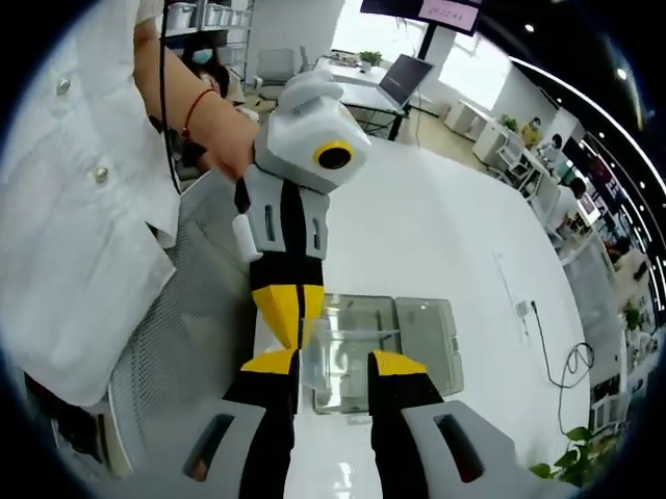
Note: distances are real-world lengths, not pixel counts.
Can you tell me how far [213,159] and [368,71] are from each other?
2964mm

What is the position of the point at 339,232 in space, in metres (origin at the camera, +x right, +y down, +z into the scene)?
(0.011, -0.043, 0.427)

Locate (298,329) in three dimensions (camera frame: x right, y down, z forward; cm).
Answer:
(-2.4, 5.0, 14.1)

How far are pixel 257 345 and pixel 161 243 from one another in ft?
0.618

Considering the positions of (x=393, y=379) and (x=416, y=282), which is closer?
(x=393, y=379)

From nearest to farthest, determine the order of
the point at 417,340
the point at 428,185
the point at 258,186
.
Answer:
the point at 258,186 < the point at 417,340 < the point at 428,185

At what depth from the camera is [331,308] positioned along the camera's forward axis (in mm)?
333

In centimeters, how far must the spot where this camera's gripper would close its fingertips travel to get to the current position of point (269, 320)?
5.3

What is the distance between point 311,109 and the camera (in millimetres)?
122

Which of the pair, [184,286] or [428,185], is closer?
[184,286]

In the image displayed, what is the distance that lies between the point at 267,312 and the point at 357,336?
20.2 cm

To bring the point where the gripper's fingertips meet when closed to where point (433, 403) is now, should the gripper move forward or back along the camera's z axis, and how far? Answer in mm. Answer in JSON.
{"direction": "back", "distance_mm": 68}

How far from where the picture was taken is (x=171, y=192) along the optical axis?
18.8cm

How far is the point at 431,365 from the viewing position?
284 millimetres

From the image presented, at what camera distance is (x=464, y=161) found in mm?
2715

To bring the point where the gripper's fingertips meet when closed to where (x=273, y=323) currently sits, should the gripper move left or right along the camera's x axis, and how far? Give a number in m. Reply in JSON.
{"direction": "left", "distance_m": 0.045}

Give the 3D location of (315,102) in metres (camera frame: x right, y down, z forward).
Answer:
(-0.012, -0.102, 0.122)

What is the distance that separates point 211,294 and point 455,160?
3.344m

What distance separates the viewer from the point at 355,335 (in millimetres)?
303

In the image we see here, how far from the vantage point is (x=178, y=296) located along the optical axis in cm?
20.3

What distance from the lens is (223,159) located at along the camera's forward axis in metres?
0.178

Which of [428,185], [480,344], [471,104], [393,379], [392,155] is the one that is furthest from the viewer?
[471,104]

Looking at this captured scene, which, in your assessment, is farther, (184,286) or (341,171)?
(184,286)

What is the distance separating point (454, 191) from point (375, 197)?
32.3 cm

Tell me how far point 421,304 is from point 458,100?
16.701 feet

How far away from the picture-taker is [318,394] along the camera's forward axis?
22.9cm

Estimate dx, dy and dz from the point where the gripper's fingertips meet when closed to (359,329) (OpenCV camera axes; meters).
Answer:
(0.035, 0.054, 0.198)
